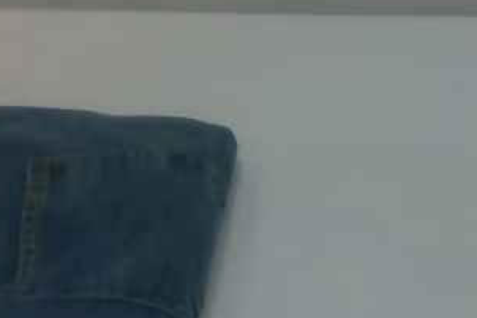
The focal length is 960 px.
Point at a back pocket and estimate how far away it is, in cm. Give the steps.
Pixel: (119, 227)
Edges: (22, 215), (213, 240)
Span in pixels = √((213 − 22)² + (240 − 215)²) = 193 px
Physical span ≈ 10.5 cm
Distance = focal length × physical span ÷ span in pixels = 960 × 10.5 ÷ 193 = 52.2 cm
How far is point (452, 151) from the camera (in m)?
0.645
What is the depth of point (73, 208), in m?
0.539
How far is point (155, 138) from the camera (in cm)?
58.4
